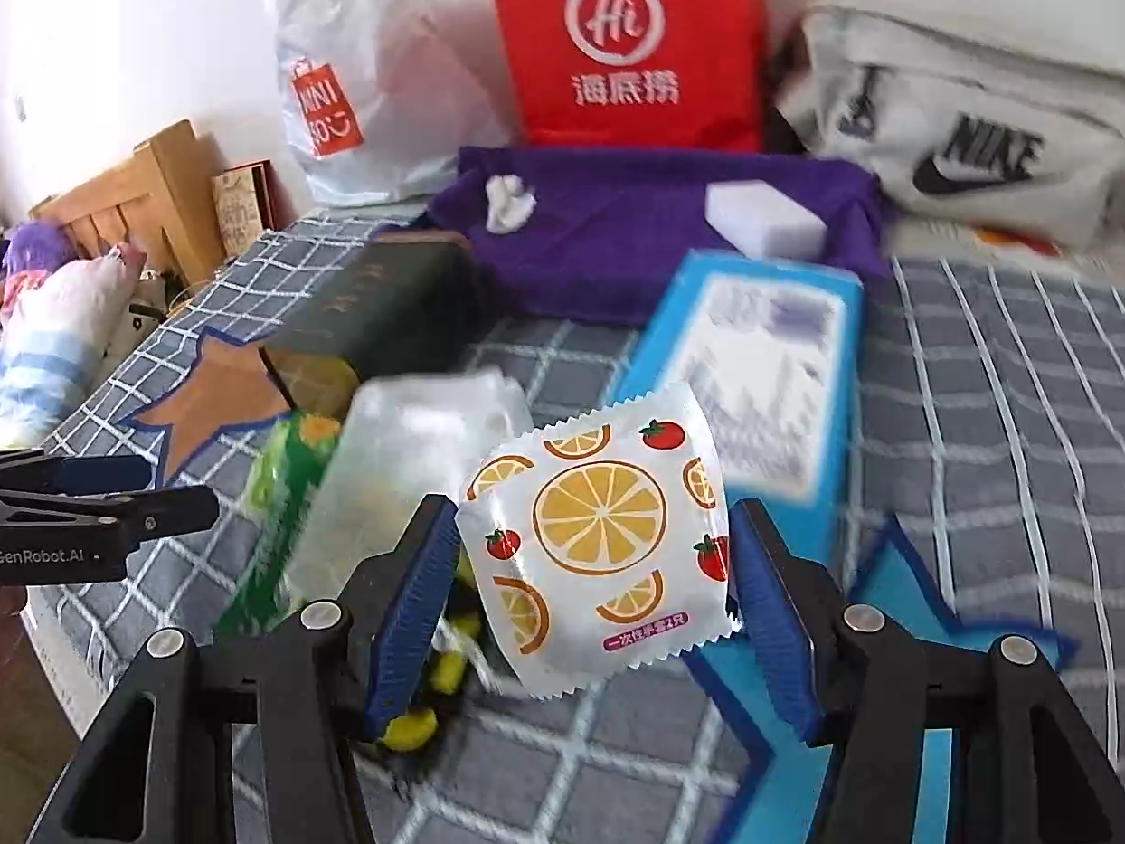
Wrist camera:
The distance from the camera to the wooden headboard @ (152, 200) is 795 millimeters.
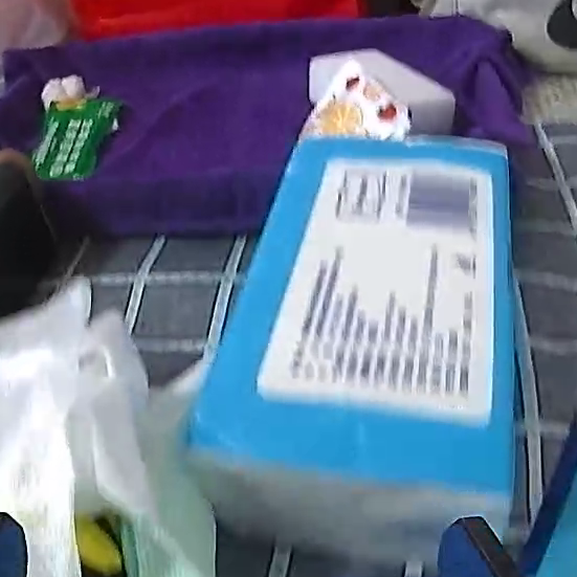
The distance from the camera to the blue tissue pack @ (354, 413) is 166 millimeters.
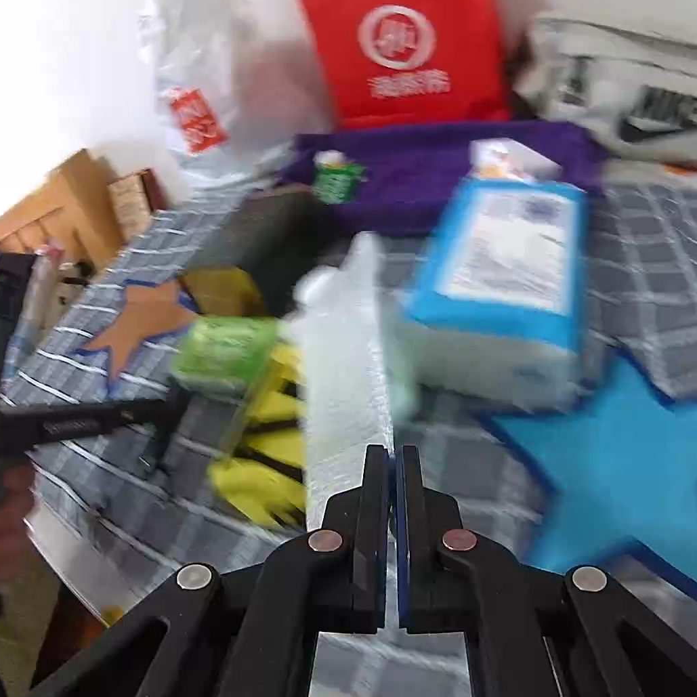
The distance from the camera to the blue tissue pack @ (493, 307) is 203 millimeters.
